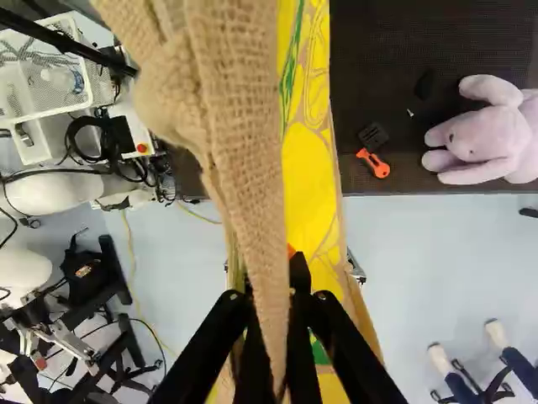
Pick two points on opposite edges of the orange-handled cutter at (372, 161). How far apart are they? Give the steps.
True size: about 10.3 cm
Opposite edges: (360, 149), (386, 176)
Size in pixels = sqrt((386 - 360)^2 + (176 - 149)^2) = 37 px
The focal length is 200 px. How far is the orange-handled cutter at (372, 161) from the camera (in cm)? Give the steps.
Depth = focal length * true size / size in pixels = 200 * 10.3 / 37 = 55.7 cm
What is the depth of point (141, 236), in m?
1.376
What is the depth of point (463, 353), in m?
1.431
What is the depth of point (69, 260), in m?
1.369
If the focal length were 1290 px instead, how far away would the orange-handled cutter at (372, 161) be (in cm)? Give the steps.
Depth = focal length * true size / size in pixels = 1290 * 10.3 / 37 = 359.1 cm
